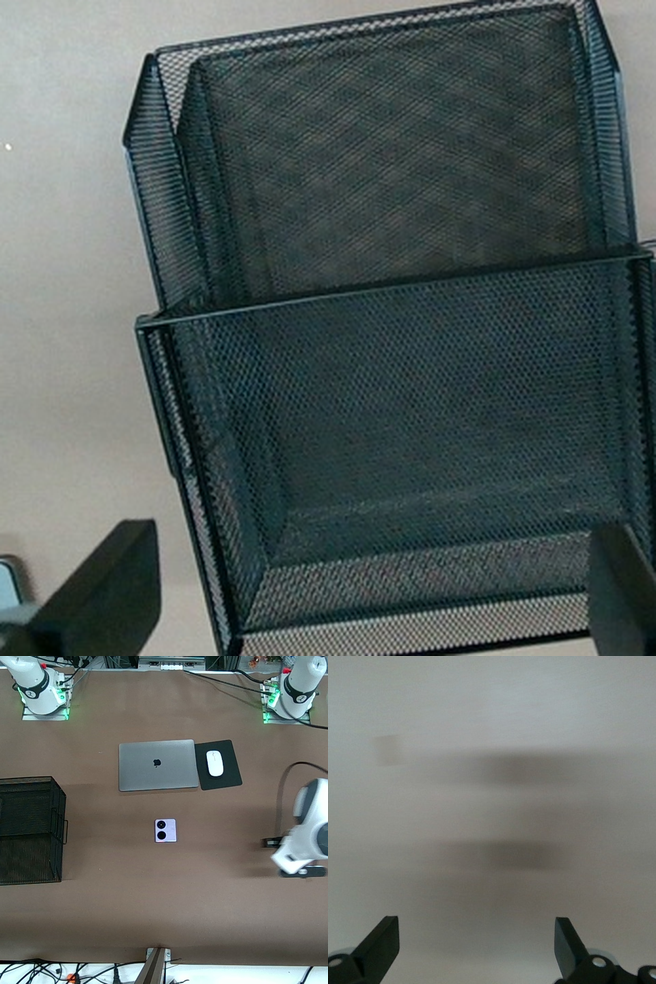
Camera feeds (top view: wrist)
I want to know the distance between the gripper fingertips and the basket seen at <408, 387>. Answer in cm. Round it.
Answer: Distance from the claw tips to the basket seen at <408, 387> is estimated at 34 cm.
